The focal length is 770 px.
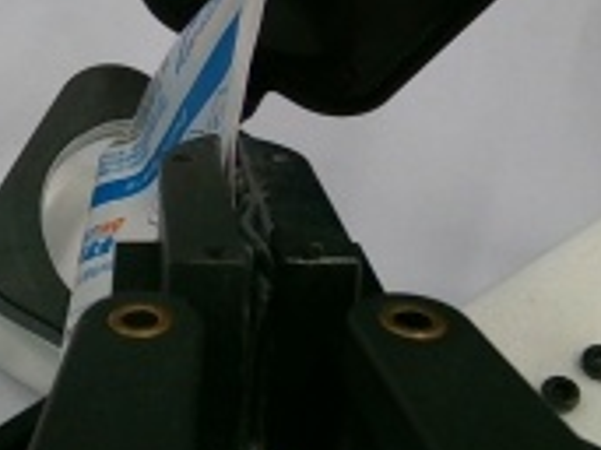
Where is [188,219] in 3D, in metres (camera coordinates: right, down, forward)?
(-0.014, -0.001, 0.090)

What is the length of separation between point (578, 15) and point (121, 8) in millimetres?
248

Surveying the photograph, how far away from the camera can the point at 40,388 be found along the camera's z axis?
23.2cm

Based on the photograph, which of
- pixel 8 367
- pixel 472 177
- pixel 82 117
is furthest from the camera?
pixel 472 177

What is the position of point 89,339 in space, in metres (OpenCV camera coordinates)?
(-0.020, 0.011, 0.071)

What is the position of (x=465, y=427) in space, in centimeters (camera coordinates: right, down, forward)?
(1.3, 1.6, 6.5)

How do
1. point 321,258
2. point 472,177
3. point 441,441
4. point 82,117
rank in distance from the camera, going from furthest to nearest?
point 472,177
point 82,117
point 321,258
point 441,441

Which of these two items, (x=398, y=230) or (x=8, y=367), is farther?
(x=398, y=230)

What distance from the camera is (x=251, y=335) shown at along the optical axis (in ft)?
0.283

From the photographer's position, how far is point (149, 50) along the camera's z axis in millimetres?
301

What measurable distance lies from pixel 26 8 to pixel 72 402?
0.257 metres

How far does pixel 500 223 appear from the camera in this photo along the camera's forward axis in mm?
353

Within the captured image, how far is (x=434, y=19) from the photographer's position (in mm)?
179

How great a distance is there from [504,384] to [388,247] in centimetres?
25.1

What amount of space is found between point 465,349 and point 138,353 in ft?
0.100

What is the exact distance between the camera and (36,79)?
0.901 feet

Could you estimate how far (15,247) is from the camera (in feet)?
0.562

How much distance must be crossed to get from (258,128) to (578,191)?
0.524 feet

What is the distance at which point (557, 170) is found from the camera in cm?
37.9

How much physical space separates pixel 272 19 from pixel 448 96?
0.628 feet

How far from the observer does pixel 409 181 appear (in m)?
0.338

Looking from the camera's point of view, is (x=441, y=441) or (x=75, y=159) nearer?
(x=441, y=441)

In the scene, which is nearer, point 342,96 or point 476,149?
point 342,96
